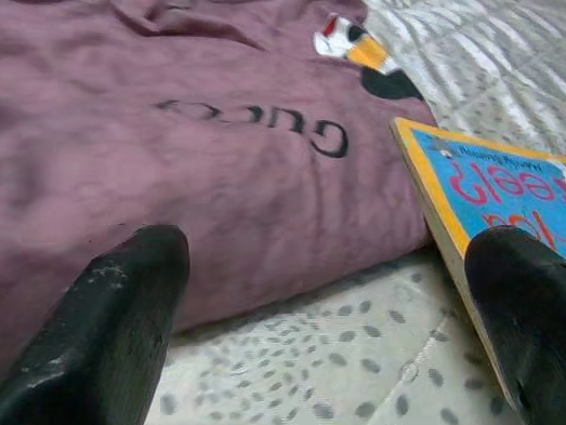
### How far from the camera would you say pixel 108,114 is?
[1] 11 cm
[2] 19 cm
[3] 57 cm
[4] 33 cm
[2]

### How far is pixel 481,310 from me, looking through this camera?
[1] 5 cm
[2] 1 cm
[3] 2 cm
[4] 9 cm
[4]

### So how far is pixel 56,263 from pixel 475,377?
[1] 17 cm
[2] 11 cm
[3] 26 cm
[1]

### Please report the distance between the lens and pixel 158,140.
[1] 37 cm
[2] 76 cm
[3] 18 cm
[3]

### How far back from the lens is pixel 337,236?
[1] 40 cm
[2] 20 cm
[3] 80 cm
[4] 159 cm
[2]

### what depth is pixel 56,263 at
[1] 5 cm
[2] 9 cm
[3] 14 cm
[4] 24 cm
[3]

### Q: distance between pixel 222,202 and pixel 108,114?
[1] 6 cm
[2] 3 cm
[1]

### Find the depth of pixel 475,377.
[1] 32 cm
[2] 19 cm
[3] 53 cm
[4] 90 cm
[2]

